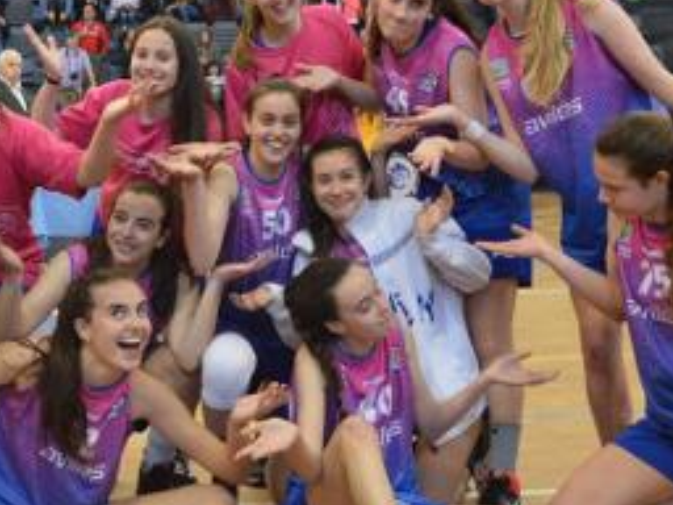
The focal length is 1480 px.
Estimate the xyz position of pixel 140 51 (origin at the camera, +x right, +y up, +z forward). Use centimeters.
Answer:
(-61, 63, 456)

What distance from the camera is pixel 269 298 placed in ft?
14.1

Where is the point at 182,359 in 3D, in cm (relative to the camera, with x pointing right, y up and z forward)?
(-46, -32, 442)

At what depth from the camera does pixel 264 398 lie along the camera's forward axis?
12.6 feet

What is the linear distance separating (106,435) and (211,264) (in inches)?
25.9

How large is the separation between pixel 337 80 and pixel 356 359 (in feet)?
3.15

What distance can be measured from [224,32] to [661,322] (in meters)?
13.7

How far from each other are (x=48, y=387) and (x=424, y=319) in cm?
120

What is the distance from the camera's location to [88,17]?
16.7m

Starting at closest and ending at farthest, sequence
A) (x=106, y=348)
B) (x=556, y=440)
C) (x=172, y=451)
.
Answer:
(x=106, y=348) < (x=172, y=451) < (x=556, y=440)

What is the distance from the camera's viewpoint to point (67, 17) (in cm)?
1783

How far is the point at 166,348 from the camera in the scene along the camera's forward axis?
14.6ft

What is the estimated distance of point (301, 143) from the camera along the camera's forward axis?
15.5 ft

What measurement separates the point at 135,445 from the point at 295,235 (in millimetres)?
1787

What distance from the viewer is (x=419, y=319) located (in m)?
4.52

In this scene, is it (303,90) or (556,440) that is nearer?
(303,90)

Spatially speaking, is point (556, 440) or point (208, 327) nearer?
point (208, 327)

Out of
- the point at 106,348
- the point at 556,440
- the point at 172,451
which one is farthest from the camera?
the point at 556,440

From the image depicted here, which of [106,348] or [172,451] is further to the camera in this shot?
[172,451]

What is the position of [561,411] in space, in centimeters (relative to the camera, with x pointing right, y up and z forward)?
(95, -68, 647)

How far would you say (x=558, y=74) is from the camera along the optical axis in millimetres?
4669

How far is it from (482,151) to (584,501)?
1.11 m

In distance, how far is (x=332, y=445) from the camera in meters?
3.95
